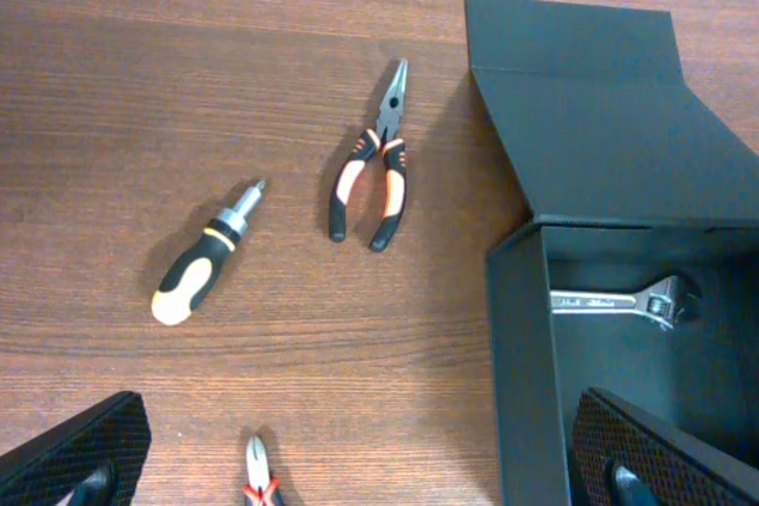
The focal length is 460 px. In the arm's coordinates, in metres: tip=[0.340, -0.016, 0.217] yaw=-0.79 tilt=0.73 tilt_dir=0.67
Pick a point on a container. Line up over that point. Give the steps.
Container: pixel (644, 155)
Where the gripper would land: (327, 391)
Offset right in the image ~ 0.223 m
Offset up in the image ~ 0.166 m
Image right, in the arm's axes = (cos(yaw), sin(yaw)) = (cos(-0.79), sin(-0.79)) = (0.704, -0.710)
Image up, in the arm's axes = (-sin(yaw), cos(yaw)) = (0.710, 0.704)
Move = offset right * image right + offset up * image up = 0.223 * (0.704, -0.710) + 0.166 * (0.710, 0.704) = (0.275, -0.041) m
Target = tip + move = (0.340, -0.016) + (0.275, -0.041) = (0.615, -0.057) m
Distance to move = sqrt(0.275**2 + (-0.041)**2) = 0.278 m
Lined up before moving (within 0.02 m)? 0.278 >= 0.02, so no
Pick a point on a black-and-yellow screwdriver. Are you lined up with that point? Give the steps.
Black-and-yellow screwdriver: pixel (205, 253)
Where the gripper would land: (327, 391)
Offset right in the image ~ -0.083 m
Offset up in the image ~ 0.087 m
Image right, in the arm's axes = (cos(yaw), sin(yaw)) = (cos(-0.79), sin(-0.79)) = (0.704, -0.710)
Image up, in the arm's axes = (-sin(yaw), cos(yaw)) = (0.710, 0.704)
Move = offset right * image right + offset up * image up = -0.083 * (0.704, -0.710) + 0.087 * (0.710, 0.704) = (0.003, 0.120) m
Target = tip + move = (0.340, -0.016) + (0.003, 0.120) = (0.343, 0.104) m
Distance to move = sqrt(0.003**2 + 0.120**2) = 0.120 m
Lined up (within 0.02 m)? 0.120 >= 0.02, so no
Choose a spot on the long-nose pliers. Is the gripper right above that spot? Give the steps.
Long-nose pliers: pixel (395, 179)
Where the gripper would land: (327, 391)
Offset right in the image ~ 0.045 m
Offset up in the image ~ 0.151 m
Image right, in the arm's axes = (cos(yaw), sin(yaw)) = (cos(-0.79), sin(-0.79)) = (0.704, -0.710)
Image up, in the arm's axes = (-sin(yaw), cos(yaw)) = (0.710, 0.704)
Move = offset right * image right + offset up * image up = 0.045 * (0.704, -0.710) + 0.151 * (0.710, 0.704) = (0.139, 0.074) m
Target = tip + move = (0.340, -0.016) + (0.139, 0.074) = (0.479, 0.058) m
Distance to move = sqrt(0.139**2 + 0.074**2) = 0.157 m
Lined up (within 0.02 m)? 0.157 >= 0.02, so no
